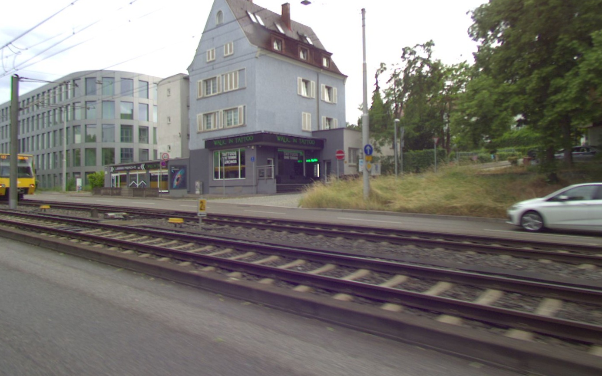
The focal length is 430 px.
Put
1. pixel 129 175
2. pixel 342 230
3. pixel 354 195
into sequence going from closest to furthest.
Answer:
pixel 342 230 < pixel 354 195 < pixel 129 175

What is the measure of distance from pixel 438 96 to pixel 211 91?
23217mm

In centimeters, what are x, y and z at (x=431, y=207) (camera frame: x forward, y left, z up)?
(1933, -573, -82)

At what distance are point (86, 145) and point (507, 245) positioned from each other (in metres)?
66.7

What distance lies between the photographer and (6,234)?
11.3 meters

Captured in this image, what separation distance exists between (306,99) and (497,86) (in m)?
21.1

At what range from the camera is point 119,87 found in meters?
65.2

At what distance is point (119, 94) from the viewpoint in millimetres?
65221

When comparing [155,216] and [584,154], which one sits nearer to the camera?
[155,216]

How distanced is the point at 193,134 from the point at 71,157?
36400 millimetres

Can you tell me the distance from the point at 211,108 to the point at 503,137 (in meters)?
26.5

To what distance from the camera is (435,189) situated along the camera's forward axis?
21.5m

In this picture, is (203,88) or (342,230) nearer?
(342,230)

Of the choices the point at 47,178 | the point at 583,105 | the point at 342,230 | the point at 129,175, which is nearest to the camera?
the point at 342,230

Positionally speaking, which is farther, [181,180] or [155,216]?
[181,180]

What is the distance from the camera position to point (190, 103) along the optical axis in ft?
156

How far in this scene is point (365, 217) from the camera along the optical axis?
63.3 feet

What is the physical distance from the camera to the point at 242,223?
1601cm

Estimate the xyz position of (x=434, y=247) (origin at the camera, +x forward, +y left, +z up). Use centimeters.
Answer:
(965, -291, -127)

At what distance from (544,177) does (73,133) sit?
65.5 meters

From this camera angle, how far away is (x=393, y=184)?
24.5 m

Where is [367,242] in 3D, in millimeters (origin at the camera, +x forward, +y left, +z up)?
(10455, -1580, -1261)

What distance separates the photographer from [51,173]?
71212 mm
